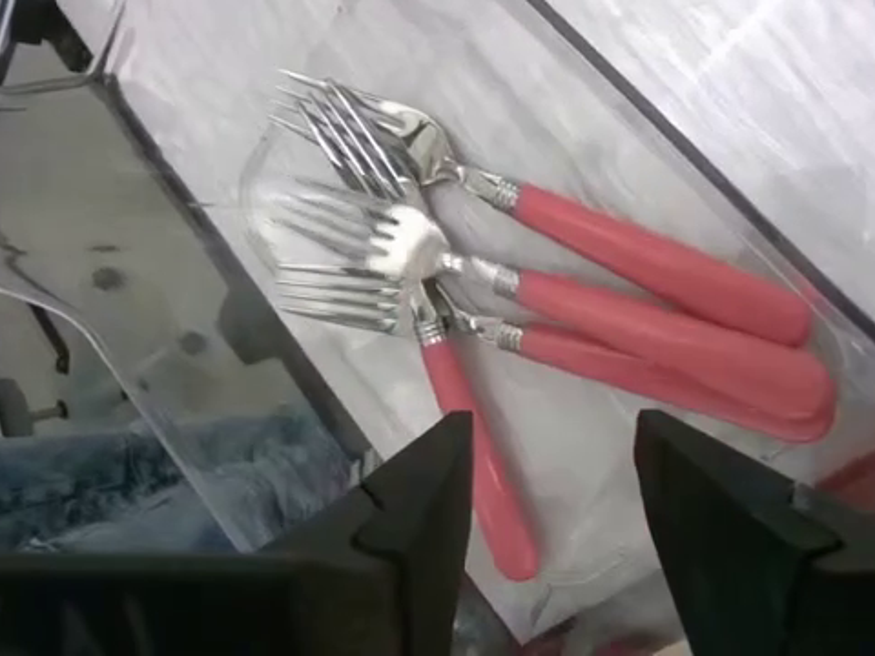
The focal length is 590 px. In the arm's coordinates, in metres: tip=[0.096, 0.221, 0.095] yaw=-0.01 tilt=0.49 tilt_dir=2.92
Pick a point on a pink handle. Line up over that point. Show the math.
Pink handle: pixel (735, 299)
Where the gripper would land: (664, 322)
Error right in the picture ≈ 0.021 m
Error up in the picture ≈ 0.009 m
Picture right, in the arm's axes = (cos(yaw), sin(yaw)) = (cos(-0.01), sin(-0.01)) = (1.000, -0.010)
Picture up, in the arm's axes = (-sin(yaw), cos(yaw)) = (0.010, 1.000)
Move = error right · picture right + error up · picture up = 0.021 · (1.000, -0.010) + 0.009 · (0.010, 1.000) = (0.021, 0.009) m
Target = tip + move = (0.096, 0.221) + (0.021, 0.009) = (0.117, 0.230) m
Distance to move = √(0.021² + 0.009²) = 0.023 m
Lined up to begin with (within 0.02 m)? 0.023 ≥ 0.02, so no
